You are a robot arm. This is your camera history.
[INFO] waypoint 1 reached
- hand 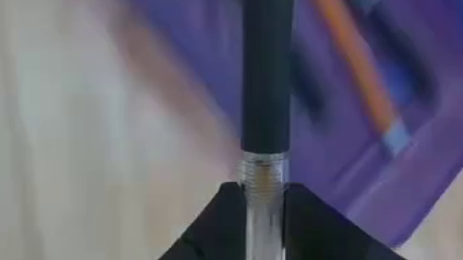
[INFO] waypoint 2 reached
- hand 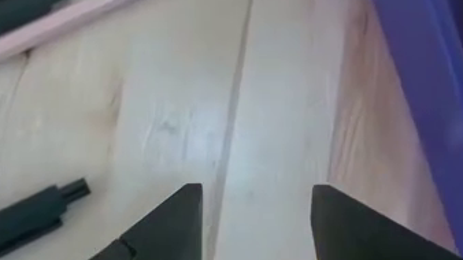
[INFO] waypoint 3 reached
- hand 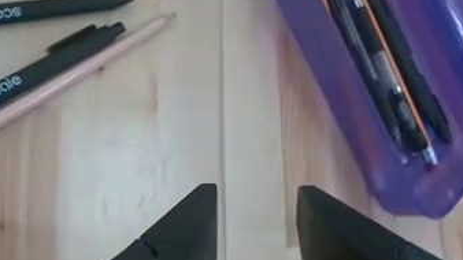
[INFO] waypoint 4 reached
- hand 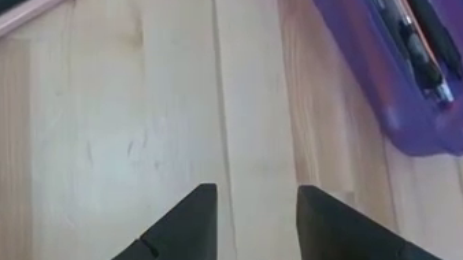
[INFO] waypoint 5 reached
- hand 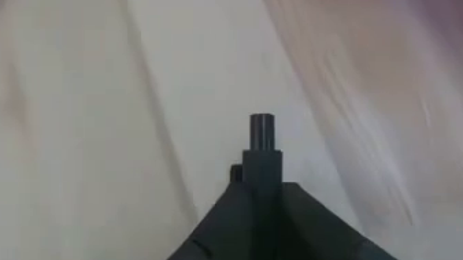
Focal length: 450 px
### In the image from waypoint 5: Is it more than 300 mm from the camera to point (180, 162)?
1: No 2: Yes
1

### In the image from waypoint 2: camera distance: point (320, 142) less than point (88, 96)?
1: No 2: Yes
1

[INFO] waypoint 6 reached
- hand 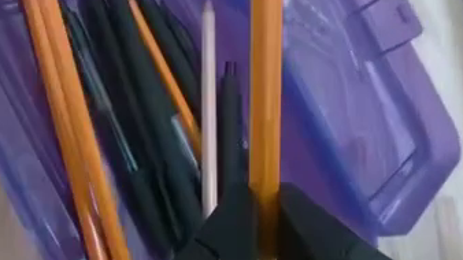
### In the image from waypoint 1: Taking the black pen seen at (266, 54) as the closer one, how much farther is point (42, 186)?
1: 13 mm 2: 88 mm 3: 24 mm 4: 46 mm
2

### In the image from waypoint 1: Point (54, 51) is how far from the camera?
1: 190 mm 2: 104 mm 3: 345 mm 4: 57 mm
1

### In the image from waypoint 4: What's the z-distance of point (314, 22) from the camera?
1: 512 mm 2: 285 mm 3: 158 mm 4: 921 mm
2

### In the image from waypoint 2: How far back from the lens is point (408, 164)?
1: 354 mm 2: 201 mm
2

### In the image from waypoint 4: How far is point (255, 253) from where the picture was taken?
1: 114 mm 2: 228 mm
2

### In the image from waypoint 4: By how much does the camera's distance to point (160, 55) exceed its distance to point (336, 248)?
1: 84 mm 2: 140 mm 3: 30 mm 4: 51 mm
2

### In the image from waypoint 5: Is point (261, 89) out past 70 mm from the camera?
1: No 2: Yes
2

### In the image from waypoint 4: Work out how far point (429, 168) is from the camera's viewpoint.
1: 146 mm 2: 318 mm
2

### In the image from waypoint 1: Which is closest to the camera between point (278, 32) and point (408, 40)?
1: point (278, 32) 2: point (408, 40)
1

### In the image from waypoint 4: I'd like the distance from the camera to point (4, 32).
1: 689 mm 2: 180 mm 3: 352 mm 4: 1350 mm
2

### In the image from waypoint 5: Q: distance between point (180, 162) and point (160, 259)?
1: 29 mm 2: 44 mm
1

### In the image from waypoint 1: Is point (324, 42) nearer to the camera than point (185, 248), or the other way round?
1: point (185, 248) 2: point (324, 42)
1

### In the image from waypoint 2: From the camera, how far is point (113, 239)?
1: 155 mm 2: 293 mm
1

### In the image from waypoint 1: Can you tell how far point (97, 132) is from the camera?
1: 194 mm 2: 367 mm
1

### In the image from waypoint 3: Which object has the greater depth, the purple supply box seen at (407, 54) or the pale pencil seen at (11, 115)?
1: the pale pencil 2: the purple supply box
2

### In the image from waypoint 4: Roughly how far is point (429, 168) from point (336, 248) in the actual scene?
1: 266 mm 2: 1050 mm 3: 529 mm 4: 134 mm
1

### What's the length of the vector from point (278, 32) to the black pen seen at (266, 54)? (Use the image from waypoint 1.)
5 mm.

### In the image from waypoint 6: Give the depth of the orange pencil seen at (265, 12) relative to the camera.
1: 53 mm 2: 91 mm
2

